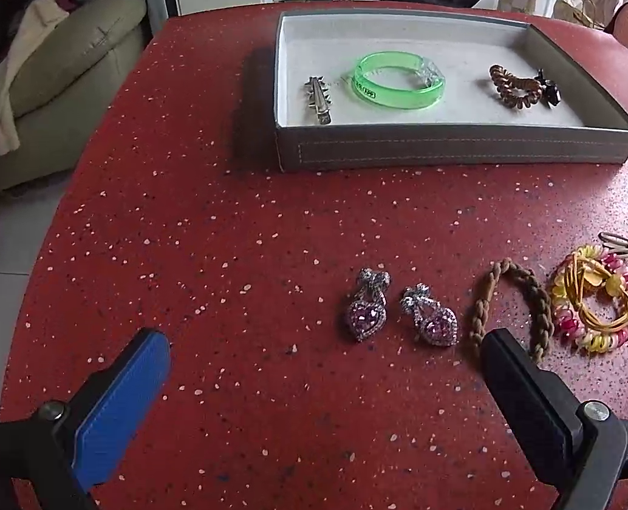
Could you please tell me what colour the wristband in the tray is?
The wristband in the tray is bright green.

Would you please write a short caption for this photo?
Gripper reaching towards jewellery on a speckled table

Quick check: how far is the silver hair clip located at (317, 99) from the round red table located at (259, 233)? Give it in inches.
The silver hair clip located at (317, 99) and the round red table located at (259, 233) sit about 4.7 inches from each other.

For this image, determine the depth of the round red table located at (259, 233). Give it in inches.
The distance from the camera to the round red table located at (259, 233) is 8.1 inches.

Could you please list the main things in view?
Tray, wristband, hair clip, spiral hair tie, heart-shaped jewellery, braided band, colourful bands, table, gripper fingers

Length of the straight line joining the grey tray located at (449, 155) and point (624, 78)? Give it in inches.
The segment joining the grey tray located at (449, 155) and point (624, 78) has a length of 15.3 inches.

